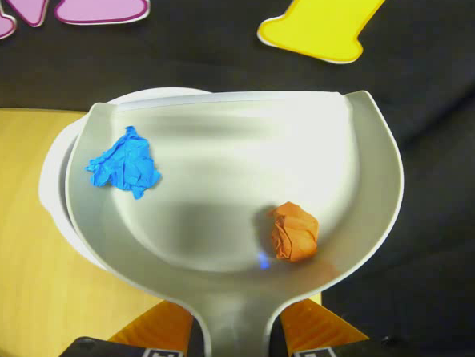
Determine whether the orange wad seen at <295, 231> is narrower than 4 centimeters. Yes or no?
Yes.

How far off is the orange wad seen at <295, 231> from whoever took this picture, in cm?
14.4 centimeters.

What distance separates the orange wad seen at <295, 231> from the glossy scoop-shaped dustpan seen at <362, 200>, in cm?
5.0 centimeters.

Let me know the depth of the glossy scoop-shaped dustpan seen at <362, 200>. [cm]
14.9 centimeters.

